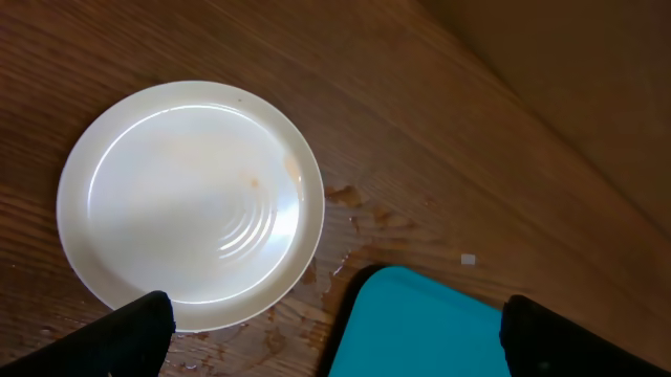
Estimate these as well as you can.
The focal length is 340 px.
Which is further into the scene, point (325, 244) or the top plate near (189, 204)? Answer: Point (325, 244).
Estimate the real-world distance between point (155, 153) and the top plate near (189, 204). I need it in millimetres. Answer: Roughly 46 mm.
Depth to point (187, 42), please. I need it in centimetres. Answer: Roughly 28 cm.
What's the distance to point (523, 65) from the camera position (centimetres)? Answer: Roughly 45 cm.
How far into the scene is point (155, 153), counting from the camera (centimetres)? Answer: Roughly 26 cm.
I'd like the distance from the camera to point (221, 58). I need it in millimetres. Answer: Roughly 295 mm.
